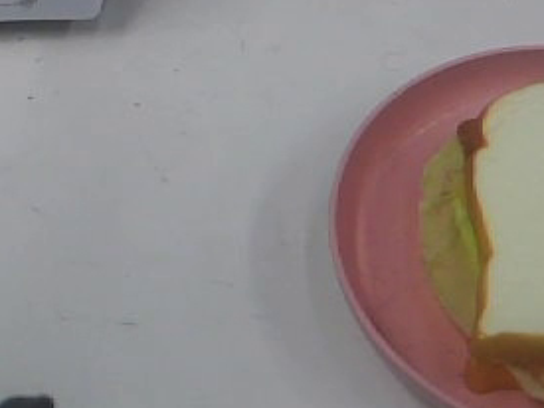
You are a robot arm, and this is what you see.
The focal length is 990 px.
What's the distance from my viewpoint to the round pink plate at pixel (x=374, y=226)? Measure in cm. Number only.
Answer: 42.1
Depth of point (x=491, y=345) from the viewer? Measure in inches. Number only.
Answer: 13.6
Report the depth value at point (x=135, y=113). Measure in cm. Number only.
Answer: 49.6
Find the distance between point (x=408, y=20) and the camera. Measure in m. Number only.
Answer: 0.530
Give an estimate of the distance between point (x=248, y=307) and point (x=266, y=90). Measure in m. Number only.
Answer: 0.134
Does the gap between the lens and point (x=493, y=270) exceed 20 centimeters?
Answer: Yes.
